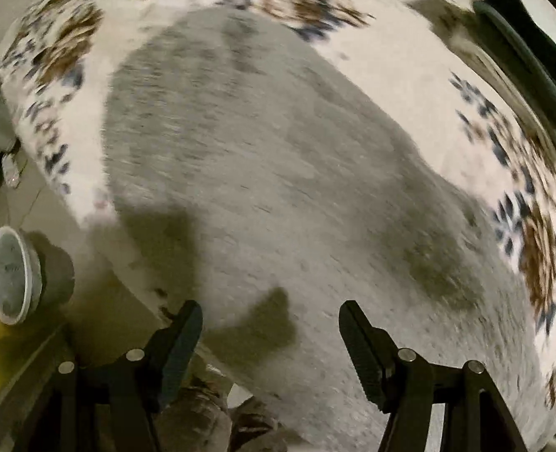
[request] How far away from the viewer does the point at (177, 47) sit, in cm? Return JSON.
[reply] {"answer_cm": 19.6}
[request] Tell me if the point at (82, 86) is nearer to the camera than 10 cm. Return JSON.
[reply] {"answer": false}
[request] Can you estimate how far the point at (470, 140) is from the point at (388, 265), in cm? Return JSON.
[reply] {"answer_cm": 21.3}
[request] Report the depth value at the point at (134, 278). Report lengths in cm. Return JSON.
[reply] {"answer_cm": 21.1}
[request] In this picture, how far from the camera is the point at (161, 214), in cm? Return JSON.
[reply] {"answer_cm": 18.3}
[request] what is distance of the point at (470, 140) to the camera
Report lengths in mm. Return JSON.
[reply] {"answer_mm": 236}
